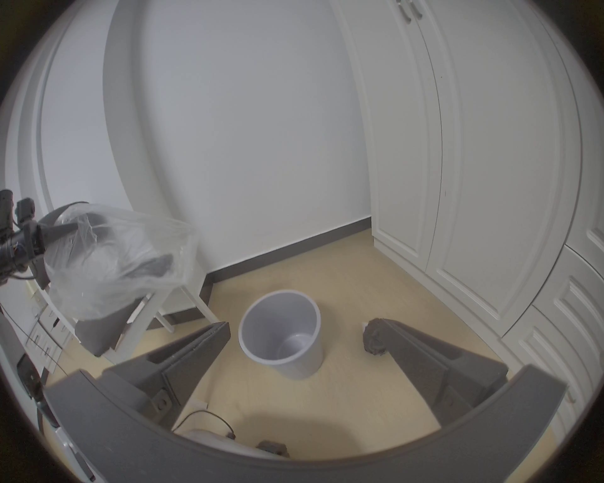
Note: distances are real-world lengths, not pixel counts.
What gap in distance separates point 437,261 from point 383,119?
1.939 ft

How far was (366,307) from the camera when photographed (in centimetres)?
62.8

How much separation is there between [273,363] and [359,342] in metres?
0.35

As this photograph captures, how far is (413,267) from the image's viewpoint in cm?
66.3

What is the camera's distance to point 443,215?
16.98 inches

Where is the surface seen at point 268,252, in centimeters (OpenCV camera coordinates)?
(-20.8, 6.2, 101.3)

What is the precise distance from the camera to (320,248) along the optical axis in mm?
1096

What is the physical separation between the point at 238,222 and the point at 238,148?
0.40m

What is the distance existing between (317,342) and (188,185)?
2.956 feet

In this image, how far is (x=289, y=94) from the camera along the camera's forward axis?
642 mm

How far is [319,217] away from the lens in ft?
3.32

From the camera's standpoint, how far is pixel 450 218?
408 millimetres

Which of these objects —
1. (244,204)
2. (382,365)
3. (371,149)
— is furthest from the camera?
(244,204)

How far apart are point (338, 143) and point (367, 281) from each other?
0.77m

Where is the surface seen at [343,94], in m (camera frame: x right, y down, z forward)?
(0.231, -0.828, 0.698)

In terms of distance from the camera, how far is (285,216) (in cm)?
94.6

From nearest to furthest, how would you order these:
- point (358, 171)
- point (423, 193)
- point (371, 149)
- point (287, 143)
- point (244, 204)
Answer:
point (423, 193) < point (371, 149) < point (287, 143) < point (244, 204) < point (358, 171)

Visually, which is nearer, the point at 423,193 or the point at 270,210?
the point at 423,193

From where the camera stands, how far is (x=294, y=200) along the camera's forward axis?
91.8 cm

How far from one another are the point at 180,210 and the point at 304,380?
3.187ft

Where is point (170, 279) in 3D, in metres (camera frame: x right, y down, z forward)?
(-0.409, 0.114, 0.414)

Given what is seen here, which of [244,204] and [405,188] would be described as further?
[244,204]

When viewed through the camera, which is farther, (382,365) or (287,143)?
(287,143)
